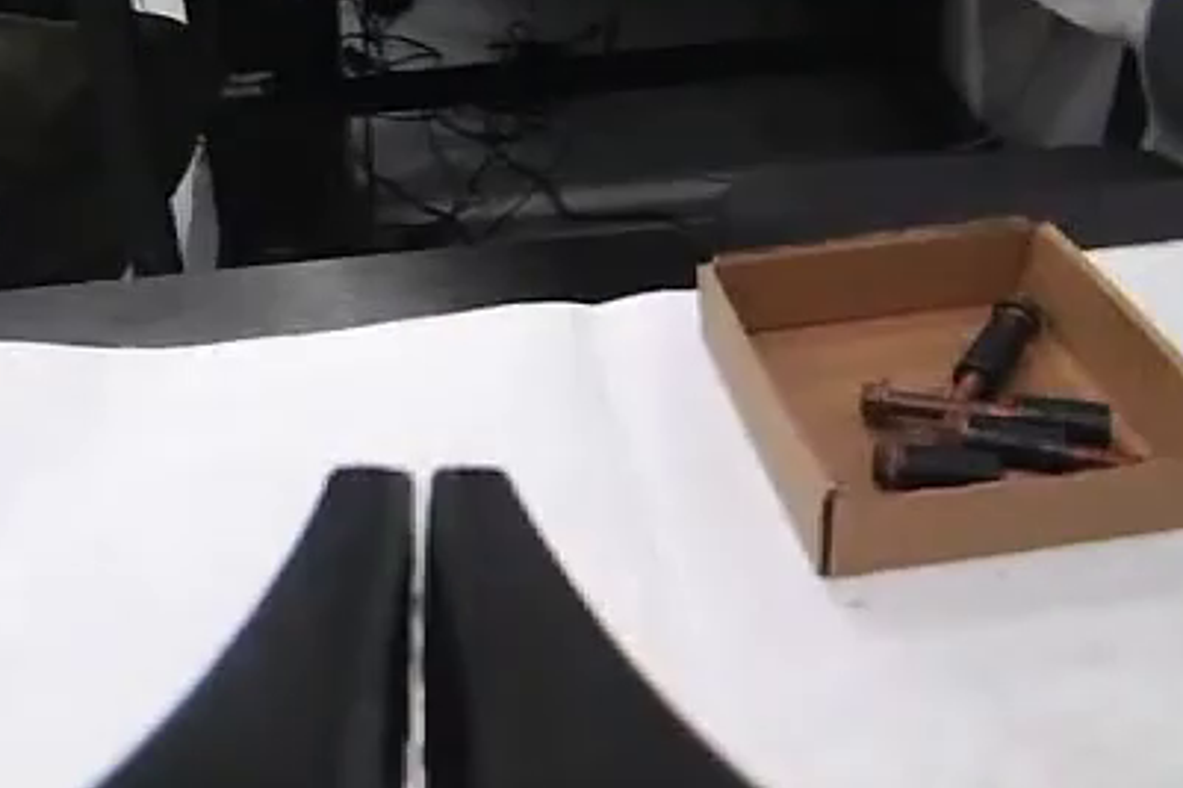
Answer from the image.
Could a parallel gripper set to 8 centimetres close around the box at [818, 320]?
no
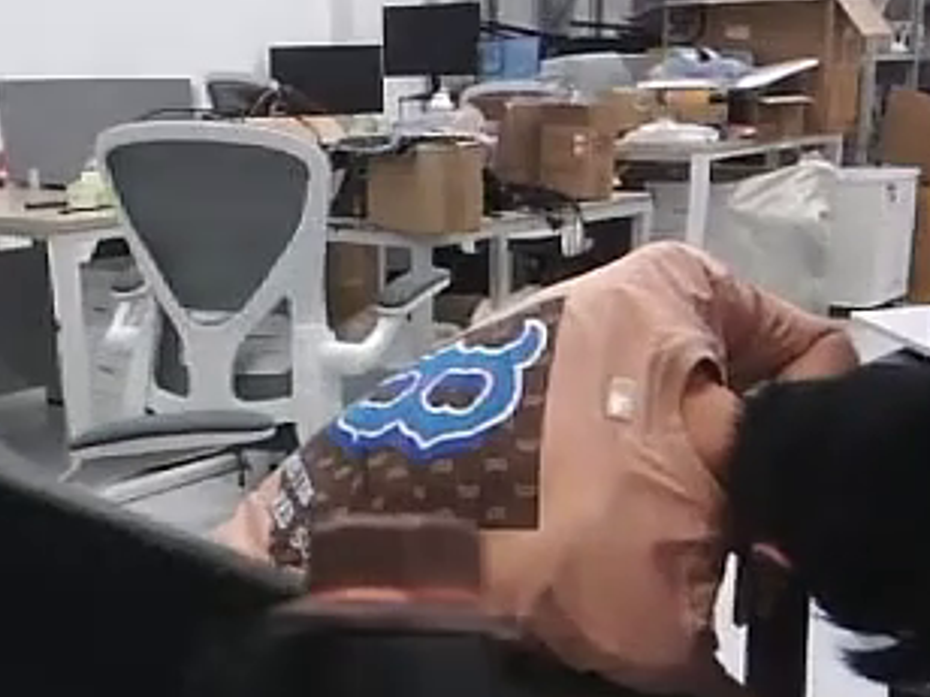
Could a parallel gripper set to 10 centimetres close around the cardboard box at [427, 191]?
no
